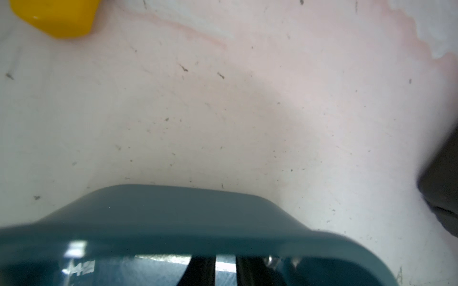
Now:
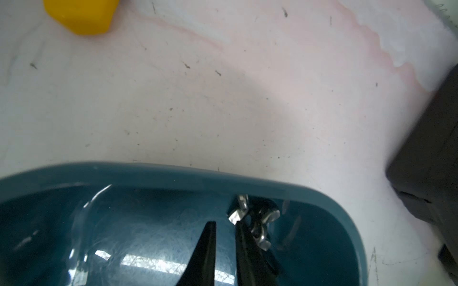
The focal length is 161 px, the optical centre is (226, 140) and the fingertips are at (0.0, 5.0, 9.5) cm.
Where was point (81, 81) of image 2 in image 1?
[63, 92]
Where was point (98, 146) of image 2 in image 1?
[86, 164]
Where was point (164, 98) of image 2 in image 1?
[159, 107]
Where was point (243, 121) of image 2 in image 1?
[251, 130]
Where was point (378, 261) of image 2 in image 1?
[404, 282]
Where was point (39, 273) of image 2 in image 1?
out of view
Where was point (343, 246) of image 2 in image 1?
out of view
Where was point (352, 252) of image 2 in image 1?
out of view
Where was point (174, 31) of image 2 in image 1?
[168, 28]
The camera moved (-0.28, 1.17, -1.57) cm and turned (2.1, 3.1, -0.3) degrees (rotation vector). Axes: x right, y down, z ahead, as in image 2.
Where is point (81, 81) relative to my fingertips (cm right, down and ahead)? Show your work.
Match in image 1: (63, 92)
Lens distortion: small
Corrected for the turn = (63, 92) rotated by (-2.1, -3.1, 0.3) degrees = (47, 95)
Parallax in x = 47 - 81 = -34 px
Pixels from centre = 47 - 226 = -179 px
Depth = (focal length * move right - pixels from centre * move ahead) / parallax = (161 * (-0.28) - (-179) * (-1.57)) / (-34) = (-45.08 - 281.03) / (-34) = -326.11 / (-34) = 9.6 cm
Right of the camera: about -8.7 cm
Down from the camera: about -3.3 cm
From the fingertips = (right, down, depth) - fingertips = (-8.7, -3.3, 9.6) - (0.0, 5.0, 9.5) = (-8.7, -8.3, 0.1) cm
Between the fingers? no
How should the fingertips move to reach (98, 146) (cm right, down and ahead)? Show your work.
Match in image 1: (86, 164)
Lens distortion: small
Corrected for the turn = (86, 164) rotated by (-2.1, -3.1, 0.3) degrees = (69, 171)
Parallax in x = 69 - 98 = -29 px
Pixels from centre = 69 - 226 = -157 px
Depth = (focal length * move right - pixels from centre * move ahead) / parallax = (161 * (-0.28) - (-157) * (-1.57)) / (-29) = (-45.08 - 246.49) / (-29) = -291.57 / (-29) = 10.1 cm
Right of the camera = (x - centre x) * depth / focal length = (98 - 226) * 10.1 / 161 = -8.0 cm
Down from the camera = (y - centre y) * depth / focal length = (146 - 140) * 10.1 / 161 = 0.4 cm
From the fingertips = (right, down, depth) - fingertips = (-8.0, 0.4, 10.1) - (0.0, 5.0, 9.5) = (-8.0, -4.6, 0.6) cm
Between the fingers? no
